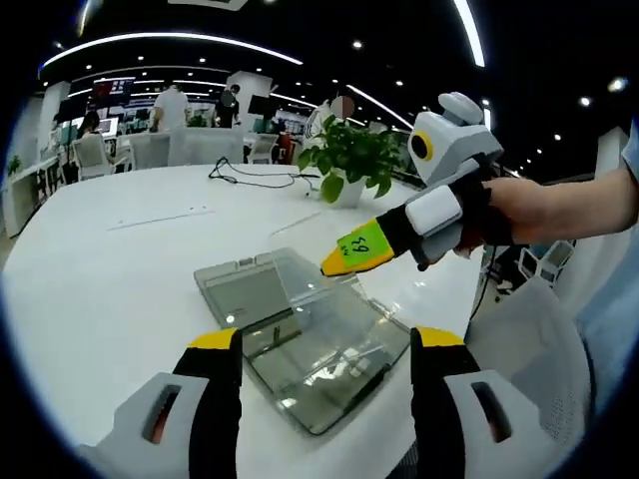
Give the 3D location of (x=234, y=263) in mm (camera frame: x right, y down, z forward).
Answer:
(-126, 35, 272)

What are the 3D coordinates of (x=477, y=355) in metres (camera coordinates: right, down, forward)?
(0.227, 0.174, 0.215)

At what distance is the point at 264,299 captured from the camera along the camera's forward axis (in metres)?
0.233

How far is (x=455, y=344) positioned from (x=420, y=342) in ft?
0.060

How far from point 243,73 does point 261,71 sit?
462 mm

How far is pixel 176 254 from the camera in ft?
0.951

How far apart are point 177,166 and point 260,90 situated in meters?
4.875

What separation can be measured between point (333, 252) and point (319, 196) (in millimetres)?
664

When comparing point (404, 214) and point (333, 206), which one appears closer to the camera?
point (404, 214)

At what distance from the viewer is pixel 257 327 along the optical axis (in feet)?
0.603

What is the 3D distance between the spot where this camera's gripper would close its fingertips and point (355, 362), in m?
0.127

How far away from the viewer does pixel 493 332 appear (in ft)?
0.739

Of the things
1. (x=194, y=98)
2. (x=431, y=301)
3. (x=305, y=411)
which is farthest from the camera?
(x=194, y=98)

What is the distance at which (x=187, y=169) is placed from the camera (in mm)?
778

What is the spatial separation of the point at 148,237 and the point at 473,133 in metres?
0.498

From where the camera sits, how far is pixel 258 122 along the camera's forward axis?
10.514 feet

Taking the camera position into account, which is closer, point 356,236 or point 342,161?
point 356,236

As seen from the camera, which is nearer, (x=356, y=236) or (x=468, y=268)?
(x=356, y=236)

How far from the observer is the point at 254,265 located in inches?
11.33

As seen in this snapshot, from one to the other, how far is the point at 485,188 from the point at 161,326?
33.6 cm

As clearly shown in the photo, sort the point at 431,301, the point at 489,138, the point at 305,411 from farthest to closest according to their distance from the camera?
the point at 431,301 → the point at 305,411 → the point at 489,138

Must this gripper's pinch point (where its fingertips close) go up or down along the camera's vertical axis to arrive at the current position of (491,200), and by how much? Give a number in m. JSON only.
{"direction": "up", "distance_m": 0.086}

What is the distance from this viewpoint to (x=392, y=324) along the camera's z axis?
22.0 cm

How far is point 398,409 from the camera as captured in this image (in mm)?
156

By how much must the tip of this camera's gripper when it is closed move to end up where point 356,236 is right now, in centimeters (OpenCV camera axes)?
(1.6, -6.0, 1.2)

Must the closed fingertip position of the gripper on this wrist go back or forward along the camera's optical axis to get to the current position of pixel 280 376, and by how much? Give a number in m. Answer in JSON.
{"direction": "forward", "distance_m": 0.059}

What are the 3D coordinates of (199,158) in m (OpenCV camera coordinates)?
(-0.660, -0.423, 0.905)
